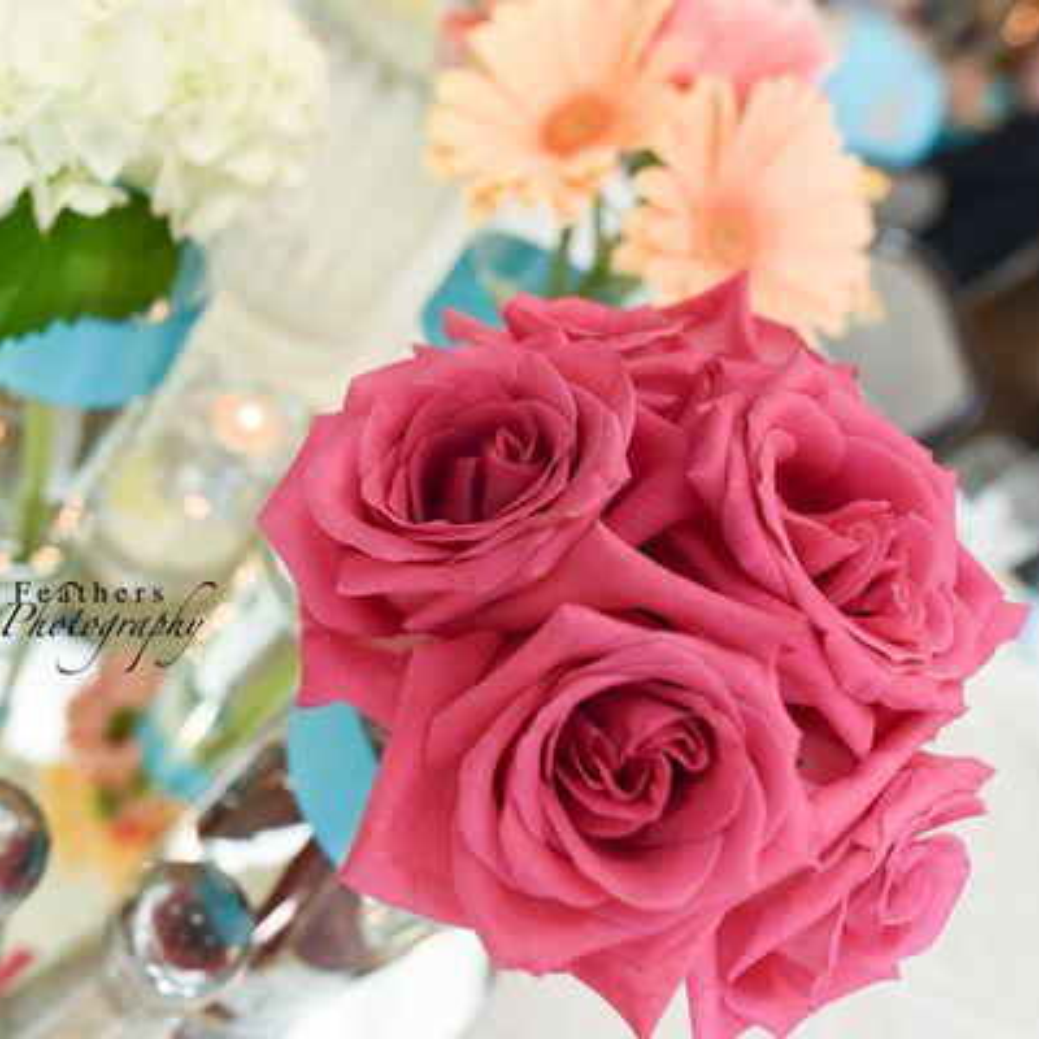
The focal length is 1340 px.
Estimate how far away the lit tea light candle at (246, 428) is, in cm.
79.4
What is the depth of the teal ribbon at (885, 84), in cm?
245.5
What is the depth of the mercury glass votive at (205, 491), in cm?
77.7
